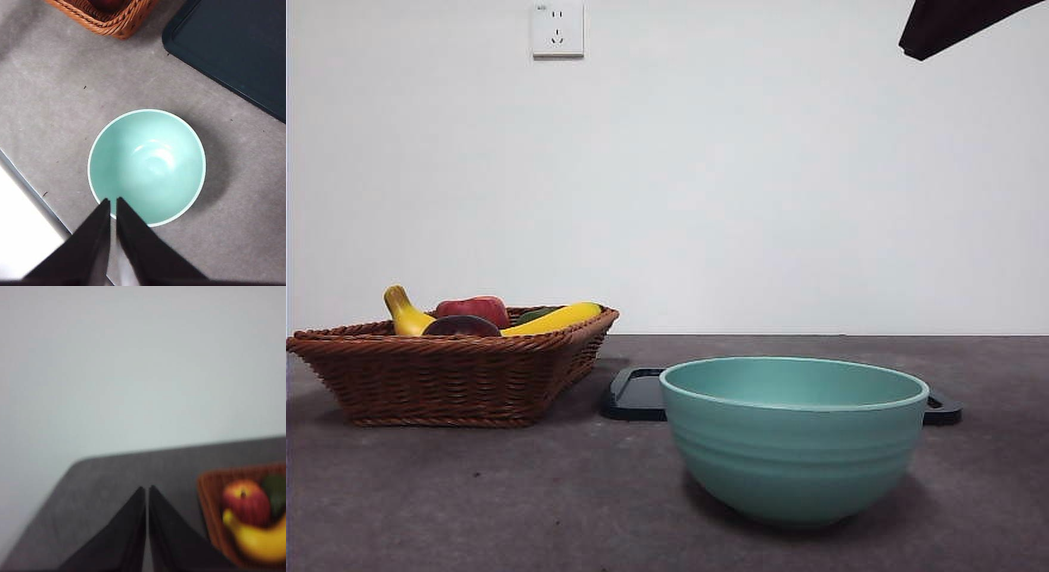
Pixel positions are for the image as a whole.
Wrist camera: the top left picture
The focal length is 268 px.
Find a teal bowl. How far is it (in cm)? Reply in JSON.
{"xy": [146, 167], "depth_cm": 31.4}
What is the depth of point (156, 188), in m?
0.301
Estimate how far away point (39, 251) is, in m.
0.339
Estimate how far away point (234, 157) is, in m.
0.295
